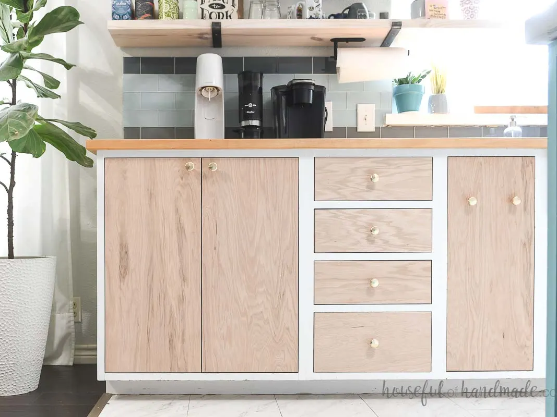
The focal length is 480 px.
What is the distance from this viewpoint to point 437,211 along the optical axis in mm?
1751

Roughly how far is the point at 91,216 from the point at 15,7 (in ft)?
3.04

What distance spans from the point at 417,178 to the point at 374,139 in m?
0.22

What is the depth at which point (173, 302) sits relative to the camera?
1.72 meters

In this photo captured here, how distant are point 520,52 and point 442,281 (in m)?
1.30

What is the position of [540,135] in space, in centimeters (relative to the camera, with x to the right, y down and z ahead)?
(124, -35, 229)

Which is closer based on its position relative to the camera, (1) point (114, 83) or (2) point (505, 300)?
(2) point (505, 300)

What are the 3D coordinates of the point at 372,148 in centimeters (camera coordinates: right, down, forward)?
(34, -22, 173)

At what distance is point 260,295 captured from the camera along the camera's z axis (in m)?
1.73

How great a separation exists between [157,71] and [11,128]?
2.82 ft

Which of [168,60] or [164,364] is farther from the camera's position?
[168,60]

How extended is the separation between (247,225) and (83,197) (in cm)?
97

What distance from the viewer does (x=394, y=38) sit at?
2163 millimetres

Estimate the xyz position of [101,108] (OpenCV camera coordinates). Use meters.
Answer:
(-0.84, -0.47, 2.25)

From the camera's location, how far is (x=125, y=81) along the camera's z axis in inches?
87.1

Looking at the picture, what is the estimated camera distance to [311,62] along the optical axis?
7.42ft

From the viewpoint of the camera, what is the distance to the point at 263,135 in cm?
223

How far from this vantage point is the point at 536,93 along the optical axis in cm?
231

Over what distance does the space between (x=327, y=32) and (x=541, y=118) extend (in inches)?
42.8

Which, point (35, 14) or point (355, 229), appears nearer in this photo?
point (355, 229)

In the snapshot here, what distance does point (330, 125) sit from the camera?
2.25 metres
